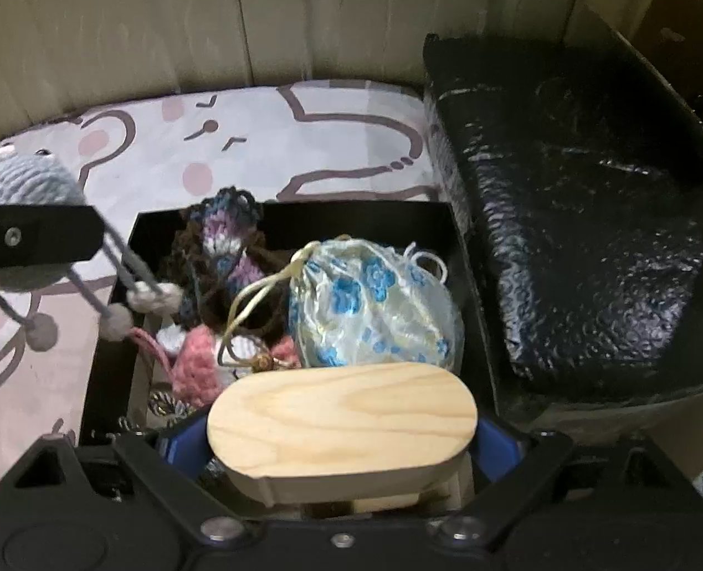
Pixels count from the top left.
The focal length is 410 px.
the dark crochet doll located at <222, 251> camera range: 0.208 m
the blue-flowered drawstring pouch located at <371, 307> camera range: 0.182 m
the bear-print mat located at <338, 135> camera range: 0.372 m
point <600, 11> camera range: 0.309 m
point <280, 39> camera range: 0.381 m
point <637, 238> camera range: 0.208 m
